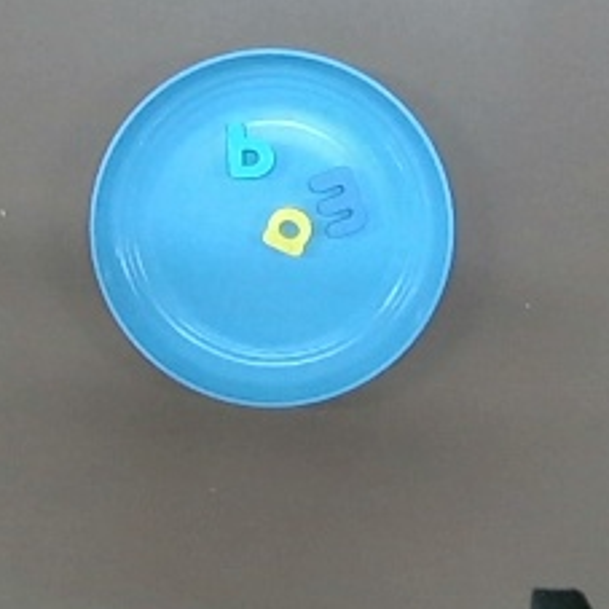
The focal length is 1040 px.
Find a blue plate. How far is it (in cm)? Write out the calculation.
Position in the image: (205, 315)
Edges: (89, 228), (454, 228)
Size in pixels = 454 − 89 = 365 px
Real size ≈ 19.8 cm
Distance = focal length × real size ÷ size in pixels = 1040 × 19.8 ÷ 365 = 56.4 cm
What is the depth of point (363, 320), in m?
0.585
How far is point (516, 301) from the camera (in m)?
0.595
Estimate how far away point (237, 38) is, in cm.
57.2
